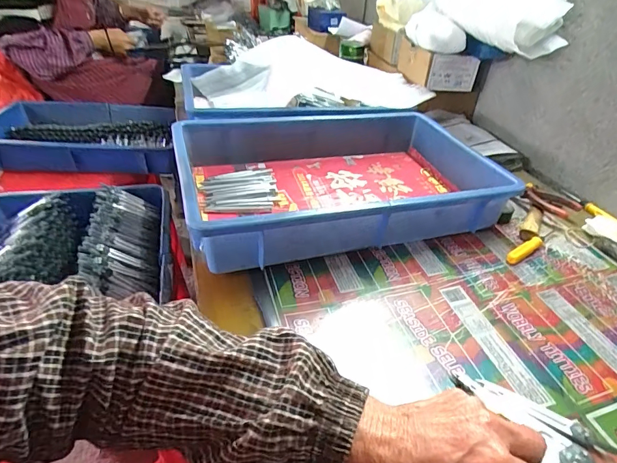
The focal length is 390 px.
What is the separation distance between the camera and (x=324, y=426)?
237 millimetres

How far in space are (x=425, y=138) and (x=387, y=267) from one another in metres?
0.315

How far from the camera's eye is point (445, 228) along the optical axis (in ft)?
1.656

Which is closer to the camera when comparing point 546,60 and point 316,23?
point 546,60

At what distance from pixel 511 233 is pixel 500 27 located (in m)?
0.328

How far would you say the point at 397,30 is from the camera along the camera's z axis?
2.802 ft

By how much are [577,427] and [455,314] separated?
0.145 meters

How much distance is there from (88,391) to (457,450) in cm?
22.5

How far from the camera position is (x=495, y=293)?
0.439 m

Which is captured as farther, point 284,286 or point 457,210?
point 457,210

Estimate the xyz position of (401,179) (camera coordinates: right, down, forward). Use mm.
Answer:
(160, -90, 649)

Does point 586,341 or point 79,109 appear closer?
point 586,341

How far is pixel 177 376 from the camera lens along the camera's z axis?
25.0 centimetres

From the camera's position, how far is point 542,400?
1.086 ft

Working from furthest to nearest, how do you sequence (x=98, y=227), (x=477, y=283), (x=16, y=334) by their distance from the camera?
(x=98, y=227), (x=477, y=283), (x=16, y=334)

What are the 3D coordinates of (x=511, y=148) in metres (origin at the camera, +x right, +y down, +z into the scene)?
(0.390, -0.159, 0.709)

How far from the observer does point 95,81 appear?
125.8 centimetres

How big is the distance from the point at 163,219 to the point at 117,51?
945mm

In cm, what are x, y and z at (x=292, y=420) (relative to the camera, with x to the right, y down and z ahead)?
(-0.9, 11.2, 23.2)

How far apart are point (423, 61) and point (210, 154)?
449mm

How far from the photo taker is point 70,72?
1217 millimetres

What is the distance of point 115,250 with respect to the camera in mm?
605

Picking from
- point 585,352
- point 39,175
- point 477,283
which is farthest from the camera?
point 39,175
